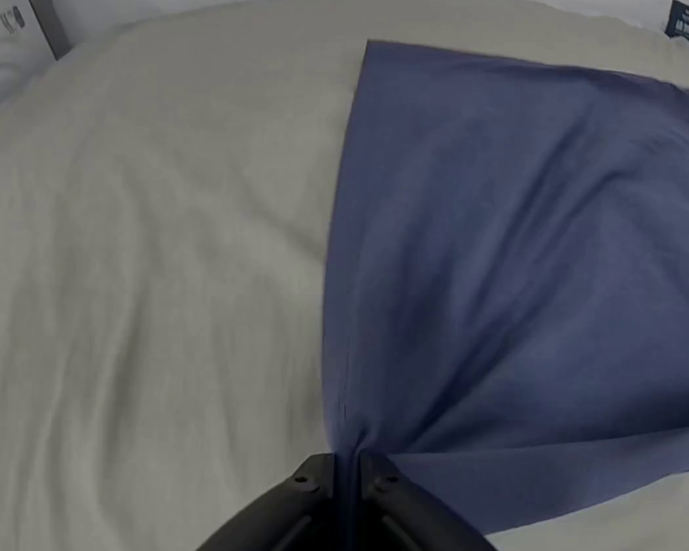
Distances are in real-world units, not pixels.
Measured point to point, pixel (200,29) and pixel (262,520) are 773 mm apart.
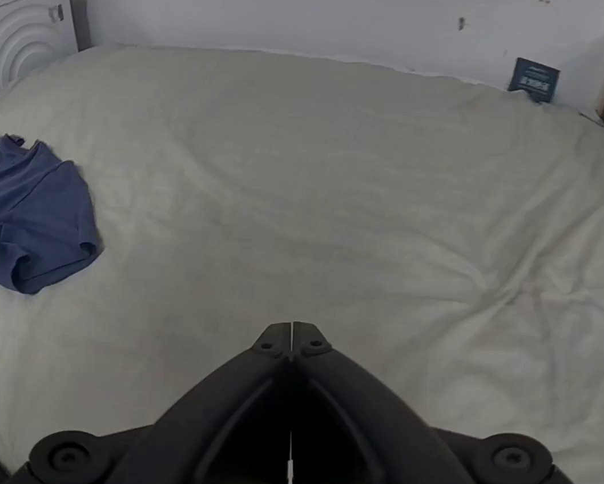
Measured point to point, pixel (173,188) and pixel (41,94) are 712 mm apart.
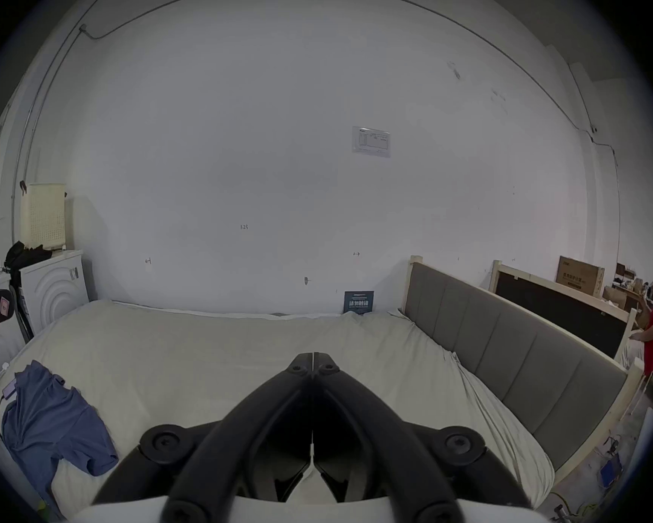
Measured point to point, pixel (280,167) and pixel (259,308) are 787 mm apart.
